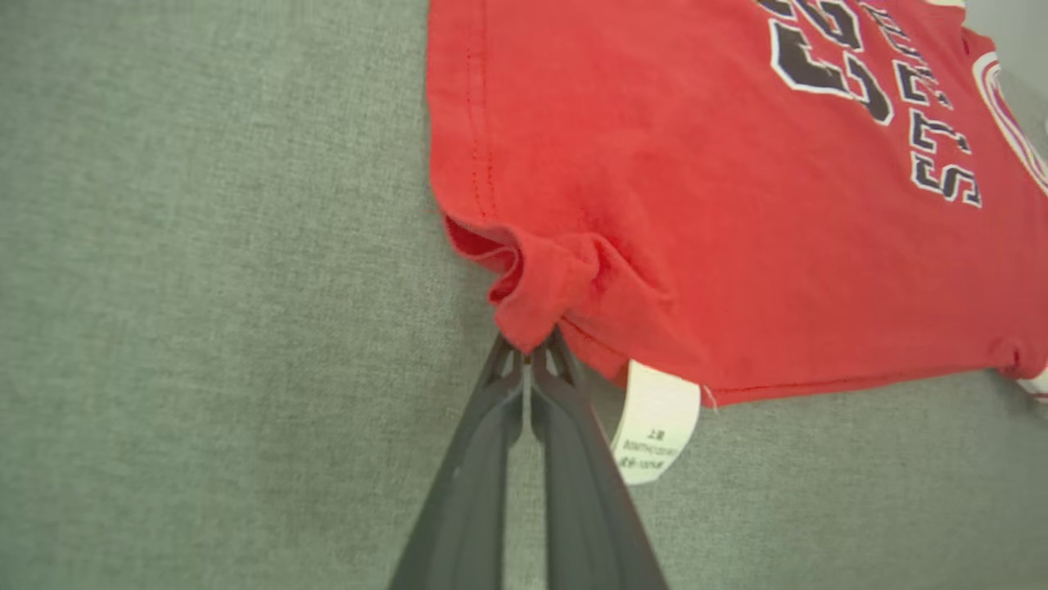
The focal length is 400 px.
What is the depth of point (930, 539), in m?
0.156
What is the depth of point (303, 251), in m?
0.099
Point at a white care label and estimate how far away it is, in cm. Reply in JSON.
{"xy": [656, 422], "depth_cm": 9.8}
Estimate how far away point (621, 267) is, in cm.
10.2
